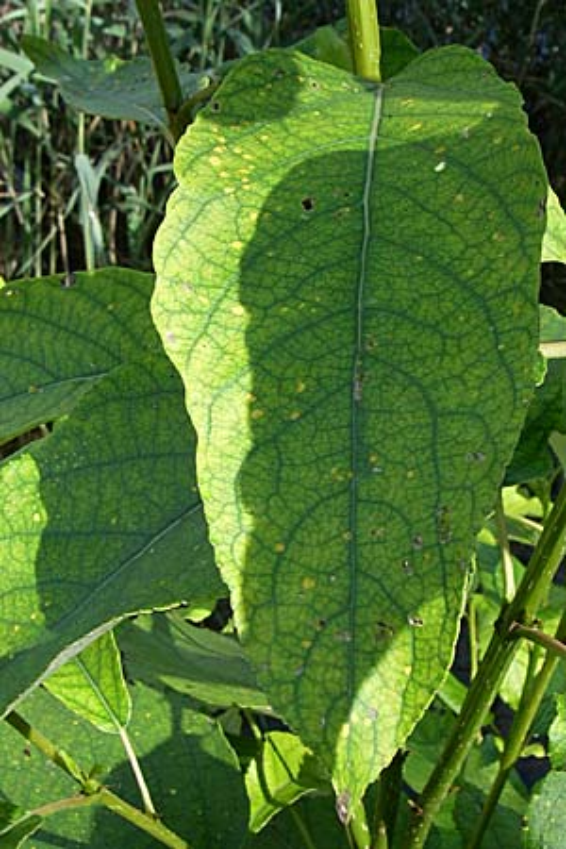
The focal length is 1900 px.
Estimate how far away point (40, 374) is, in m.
0.575
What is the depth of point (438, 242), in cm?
45.0
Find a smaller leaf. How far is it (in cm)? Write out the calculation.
Location: (108, 82)
Edge pixels: (23, 48), (187, 97)
Apparent size = sqrt((187 - 23)^2 + (97 - 48)^2) = 171 px
True size ≈ 6.0 cm
Distance = focal length * true size / apparent size = 1900 * 6.0 / 171 = 66.7 cm
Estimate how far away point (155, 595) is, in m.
0.498
